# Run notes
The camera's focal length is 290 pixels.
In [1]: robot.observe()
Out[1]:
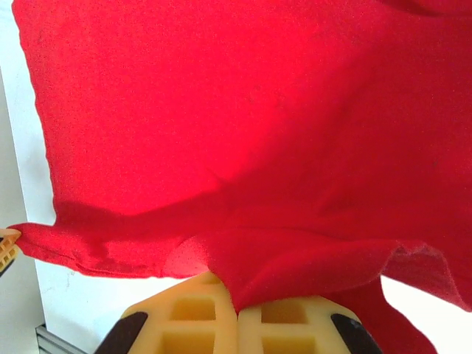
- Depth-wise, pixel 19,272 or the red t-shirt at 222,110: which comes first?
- The red t-shirt at 222,110.
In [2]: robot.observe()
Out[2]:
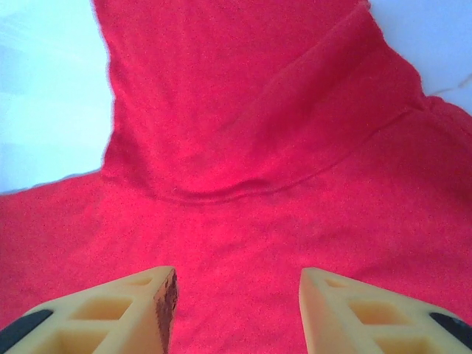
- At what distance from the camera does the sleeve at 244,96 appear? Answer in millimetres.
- Around 164 millimetres.
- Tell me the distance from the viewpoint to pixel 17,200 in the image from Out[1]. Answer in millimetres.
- Around 615 millimetres.
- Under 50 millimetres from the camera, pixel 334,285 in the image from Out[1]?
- Nope.
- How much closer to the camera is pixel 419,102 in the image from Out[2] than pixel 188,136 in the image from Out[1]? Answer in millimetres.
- 166 millimetres.
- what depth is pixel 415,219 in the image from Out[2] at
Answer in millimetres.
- Around 124 millimetres.
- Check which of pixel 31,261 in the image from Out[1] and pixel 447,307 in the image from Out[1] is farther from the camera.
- Pixel 31,261 in the image from Out[1].
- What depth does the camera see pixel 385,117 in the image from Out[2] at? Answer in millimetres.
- Around 128 millimetres.
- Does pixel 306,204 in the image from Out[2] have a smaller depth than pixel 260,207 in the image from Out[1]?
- Yep.
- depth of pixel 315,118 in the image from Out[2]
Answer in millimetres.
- Around 144 millimetres.
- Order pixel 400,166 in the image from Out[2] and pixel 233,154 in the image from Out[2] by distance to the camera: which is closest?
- Pixel 400,166 in the image from Out[2].
